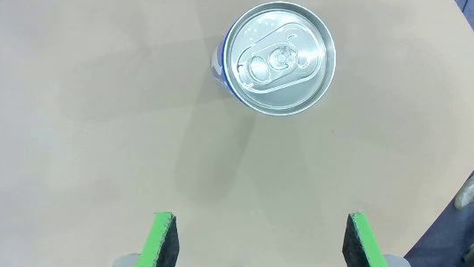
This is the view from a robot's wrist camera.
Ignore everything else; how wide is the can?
5.3 cm

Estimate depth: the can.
13.9 cm

